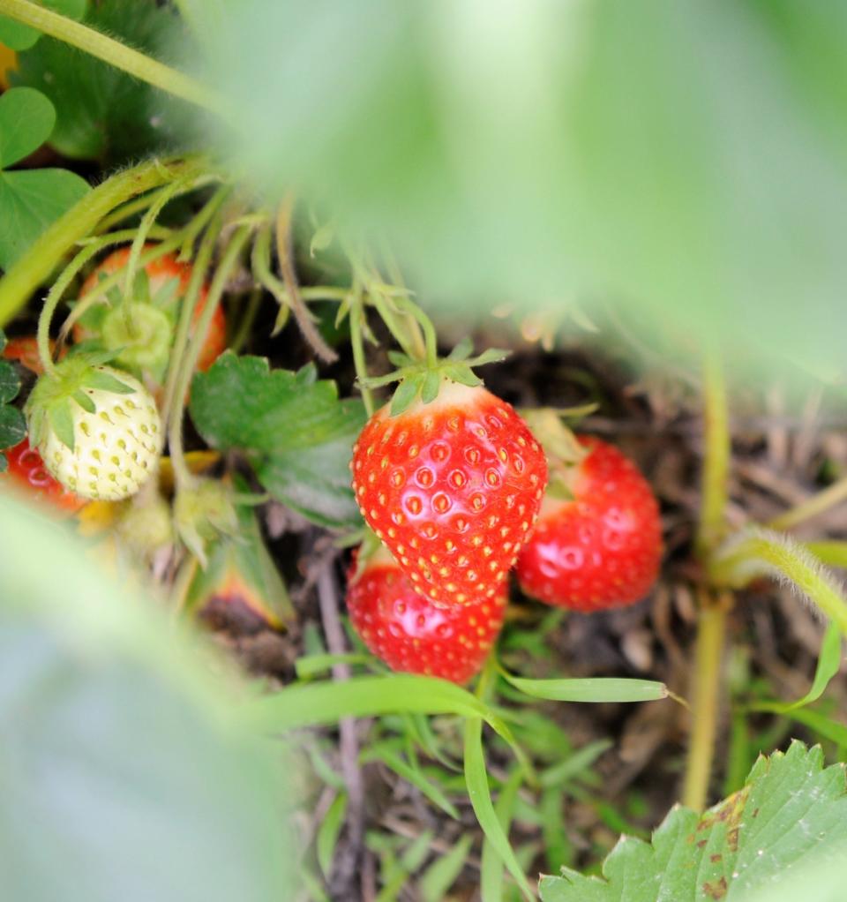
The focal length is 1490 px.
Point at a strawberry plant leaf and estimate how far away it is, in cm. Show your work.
Pixel: (284, 432)
Opposite edges: (212, 366), (358, 513)
Size in the image = √((358 - 212)² + (513 - 366)²) = 207 px
Physical size ≈ 3.3 cm
Depth = focal length · physical size / size in the image = 1490 · 3.3 / 207 = 23.8 cm
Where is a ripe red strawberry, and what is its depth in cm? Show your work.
Pixel: (450, 490)
Opposite edges: (443, 385), (467, 604)
Size in the image = √((467 - 443)² + (604 - 385)²) = 220 px
Physical size ≈ 3.1 cm
Depth = focal length · physical size / size in the image = 1490 · 3.1 / 220 = 21.0 cm
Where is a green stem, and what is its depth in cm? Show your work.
Pixel: (708, 602)
Opposite edges: (700, 808), (715, 349)
Size in the image = √((715 - 700)² + (808 - 349)²) = 459 px
Physical size ≈ 8.4 cm
Depth = focal length · physical size / size in the image = 1490 · 8.4 / 459 = 27.3 cm
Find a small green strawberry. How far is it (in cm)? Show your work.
Pixel: (93, 428)
Opposite edges: (54, 367), (137, 490)
Size in the image = √((137 - 54)² + (490 - 367)²) = 148 px
Physical size ≈ 2.1 cm
Depth = focal length · physical size / size in the image = 1490 · 2.1 / 148 = 21.1 cm
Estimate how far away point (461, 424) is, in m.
0.213
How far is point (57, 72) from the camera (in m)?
0.233
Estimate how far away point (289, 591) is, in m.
0.268
